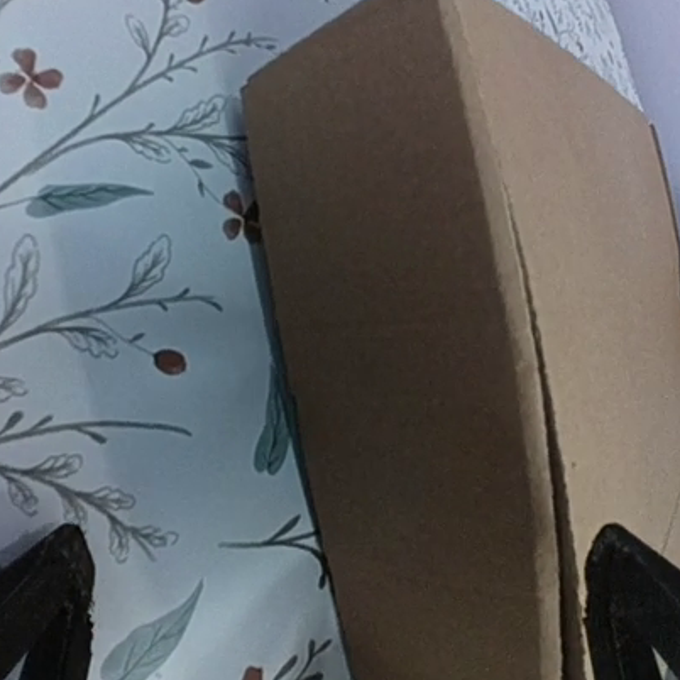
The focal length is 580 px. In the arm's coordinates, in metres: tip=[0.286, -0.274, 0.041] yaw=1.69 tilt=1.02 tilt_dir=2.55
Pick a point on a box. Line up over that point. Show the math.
Box: pixel (466, 198)
Going straight down, the gripper lands at: (207, 534)
Error right in the image ~ 0.011 m
Error up in the image ~ 0.067 m
Image right, in the arm's axes = (cos(yaw), sin(yaw)) = (cos(1.69), sin(1.69)) = (-0.119, 0.993)
Image up, in the arm's axes = (-sin(yaw), cos(yaw)) = (-0.993, -0.119)
Move = error right * image right + error up * image up = 0.011 * (-0.119, 0.993) + 0.067 * (-0.993, -0.119) = (-0.068, 0.003) m
Goal = tip + move = (0.286, -0.274) + (-0.068, 0.003) = (0.218, -0.271) m
Distance to move = sqrt((-0.068)**2 + 0.003**2) = 0.068 m
Already lined up (within 0.02 m)? 0.068 >= 0.02, so no
